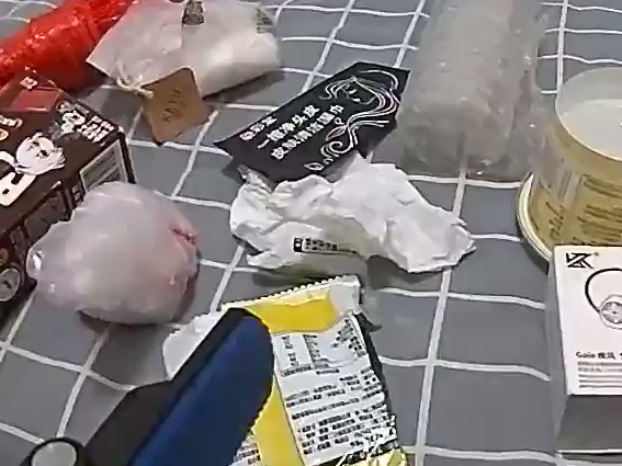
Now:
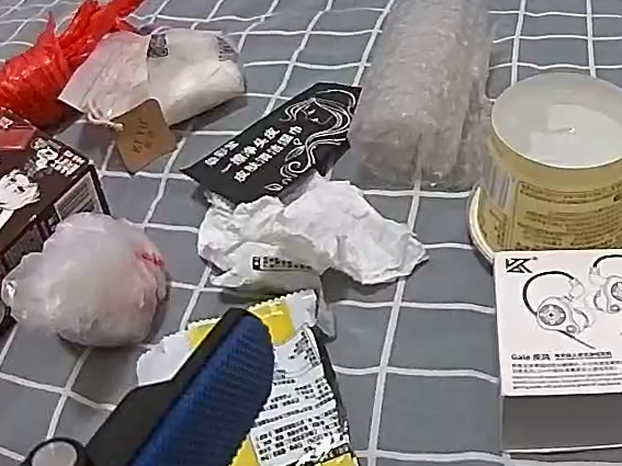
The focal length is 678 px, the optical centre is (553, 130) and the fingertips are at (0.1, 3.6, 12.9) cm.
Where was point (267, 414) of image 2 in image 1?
[309, 405]
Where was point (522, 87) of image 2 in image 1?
[582, 79]
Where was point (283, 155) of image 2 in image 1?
[323, 133]
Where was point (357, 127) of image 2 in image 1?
[406, 109]
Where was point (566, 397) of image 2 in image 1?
out of view
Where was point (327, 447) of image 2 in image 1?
[375, 442]
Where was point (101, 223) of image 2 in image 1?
[134, 193]
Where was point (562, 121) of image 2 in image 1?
out of view
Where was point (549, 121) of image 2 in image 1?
[616, 115]
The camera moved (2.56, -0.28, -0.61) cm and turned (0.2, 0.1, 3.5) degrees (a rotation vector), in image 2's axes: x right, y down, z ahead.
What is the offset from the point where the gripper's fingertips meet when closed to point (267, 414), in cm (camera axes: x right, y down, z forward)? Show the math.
Match in image 1: (309, 405)
Lens distortion: too large to triangulate
Depth ≈ 21.4 cm
Right of the camera ≈ -10.4 cm
Down from the camera ≈ 10.3 cm
From the fingertips = (right, down, depth) - fingertips = (-10.4, 10.3, 21.4) - (0.1, 3.6, 12.9) = (-10.5, 6.7, 8.5) cm
Between the fingers? no
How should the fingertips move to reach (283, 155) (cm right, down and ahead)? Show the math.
Match in image 1: (323, 133)
Lens distortion: too large to triangulate
Depth ≈ 33.9 cm
Right of the camera ≈ -14.3 cm
Down from the camera ≈ 1.3 cm
From the fingertips = (right, down, depth) - fingertips = (-14.3, 1.3, 33.9) - (0.1, 3.6, 12.9) = (-14.4, -2.3, 21.0) cm
Between the fingers? no
